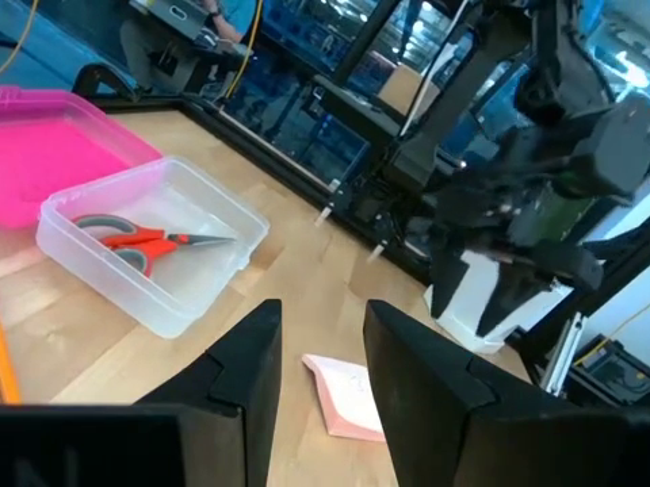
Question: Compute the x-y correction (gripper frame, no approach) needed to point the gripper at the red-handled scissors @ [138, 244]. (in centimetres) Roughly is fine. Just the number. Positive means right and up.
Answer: [-13, -7]

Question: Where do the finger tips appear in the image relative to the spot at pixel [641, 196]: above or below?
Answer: below

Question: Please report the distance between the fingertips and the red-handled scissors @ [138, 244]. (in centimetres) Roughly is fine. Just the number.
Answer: 29

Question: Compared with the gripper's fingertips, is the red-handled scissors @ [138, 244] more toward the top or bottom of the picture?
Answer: top

